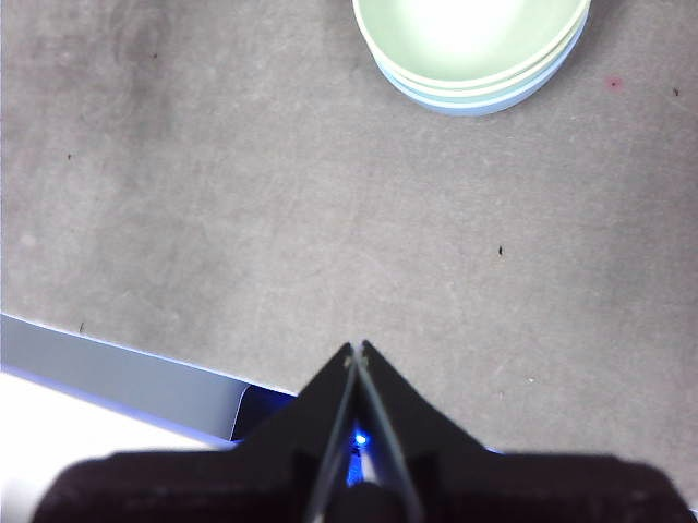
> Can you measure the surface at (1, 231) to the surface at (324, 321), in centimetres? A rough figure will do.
34
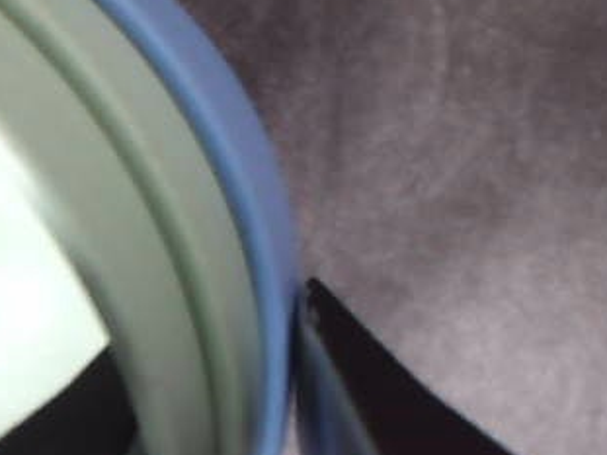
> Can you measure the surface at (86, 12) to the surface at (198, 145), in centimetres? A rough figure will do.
2
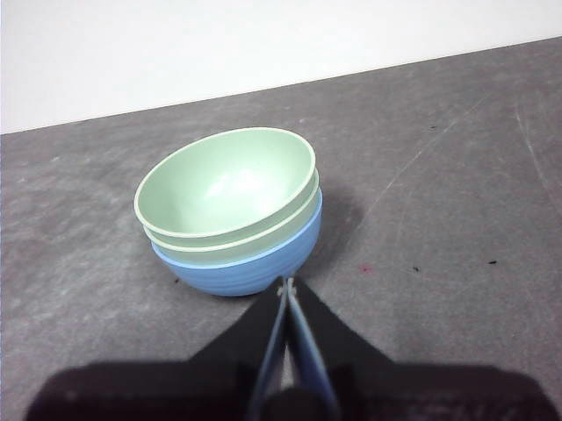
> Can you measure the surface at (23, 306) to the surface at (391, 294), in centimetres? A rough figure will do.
32
